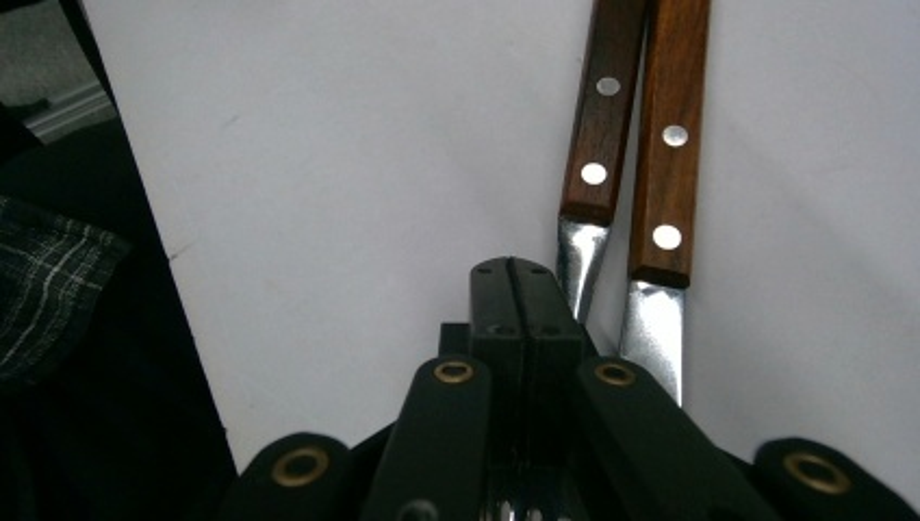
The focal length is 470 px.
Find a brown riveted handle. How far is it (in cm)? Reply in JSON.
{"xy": [675, 59], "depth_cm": 12.1}
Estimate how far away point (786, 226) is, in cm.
11.1
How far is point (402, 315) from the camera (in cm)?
11.4
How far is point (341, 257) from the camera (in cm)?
12.2
